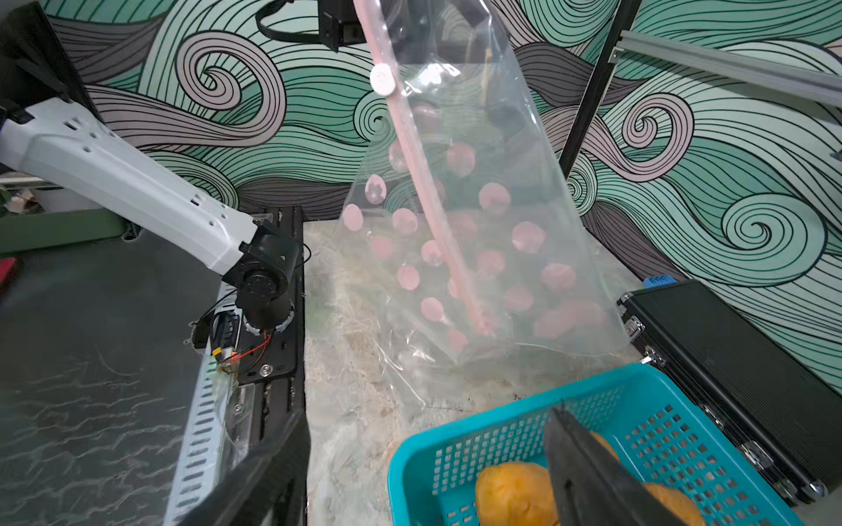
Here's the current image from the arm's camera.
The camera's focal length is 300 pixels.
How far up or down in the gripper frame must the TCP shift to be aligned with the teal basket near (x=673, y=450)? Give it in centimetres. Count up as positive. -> -25.7
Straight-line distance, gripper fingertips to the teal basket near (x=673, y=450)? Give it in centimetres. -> 41.8
